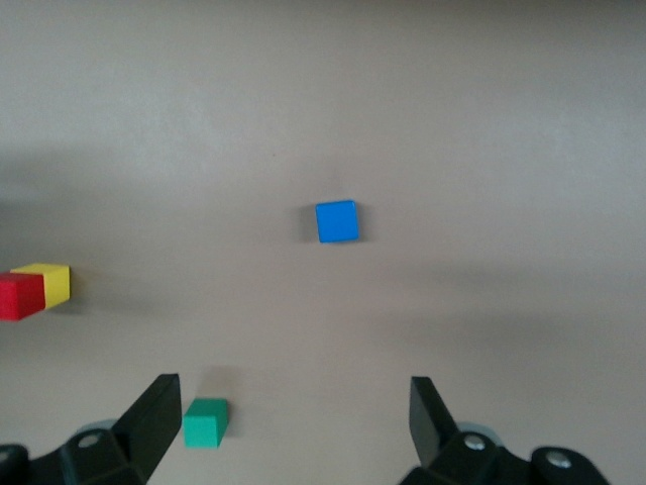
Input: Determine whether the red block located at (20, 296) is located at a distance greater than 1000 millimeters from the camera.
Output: no
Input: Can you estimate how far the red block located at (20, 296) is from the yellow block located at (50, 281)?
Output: roughly 52 millimeters
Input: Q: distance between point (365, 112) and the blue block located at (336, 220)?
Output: roughly 153 millimeters
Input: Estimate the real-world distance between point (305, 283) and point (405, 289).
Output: roughly 143 millimeters
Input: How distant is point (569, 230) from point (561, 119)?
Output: roughly 152 millimeters
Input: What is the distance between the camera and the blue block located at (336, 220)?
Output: roughly 494 millimeters
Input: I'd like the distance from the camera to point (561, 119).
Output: roughly 517 millimeters
